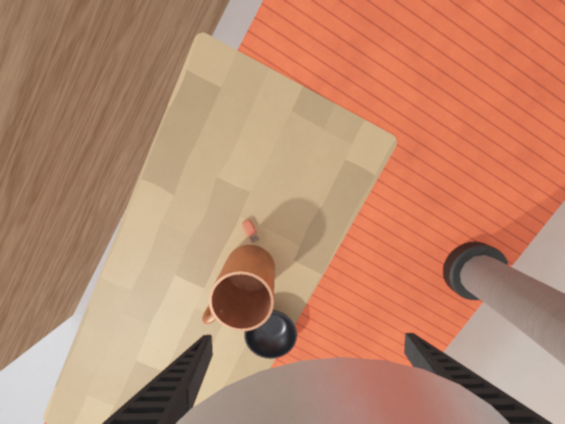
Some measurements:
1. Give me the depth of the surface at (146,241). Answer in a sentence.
The surface at (146,241) sits about 0.43 meters away.
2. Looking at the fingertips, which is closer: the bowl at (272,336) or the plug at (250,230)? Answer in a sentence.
Closest is the plug.
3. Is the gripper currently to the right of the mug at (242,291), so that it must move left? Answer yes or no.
yes
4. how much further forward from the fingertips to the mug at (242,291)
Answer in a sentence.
The mug at (242,291) is 0.30 meters ahead.
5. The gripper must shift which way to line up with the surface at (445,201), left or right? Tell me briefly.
Right, I think.
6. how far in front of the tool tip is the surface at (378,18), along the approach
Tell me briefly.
Approximately 0.30 meters.
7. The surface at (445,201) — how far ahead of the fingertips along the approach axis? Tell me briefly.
The surface at (445,201): 0.31 meters.
